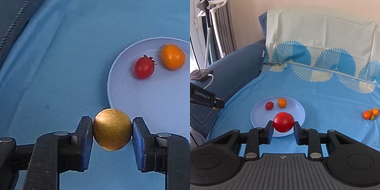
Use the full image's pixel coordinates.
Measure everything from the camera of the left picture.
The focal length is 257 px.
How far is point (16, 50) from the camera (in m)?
0.37
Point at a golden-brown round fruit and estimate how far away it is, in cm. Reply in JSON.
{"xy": [112, 128], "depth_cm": 12.9}
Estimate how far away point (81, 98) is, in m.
0.35
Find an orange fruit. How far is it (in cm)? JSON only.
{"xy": [172, 56], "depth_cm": 38.4}
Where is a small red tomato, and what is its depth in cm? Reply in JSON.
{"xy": [143, 67], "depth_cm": 36.8}
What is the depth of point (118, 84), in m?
0.36
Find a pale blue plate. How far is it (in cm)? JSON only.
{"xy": [189, 103], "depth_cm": 36.6}
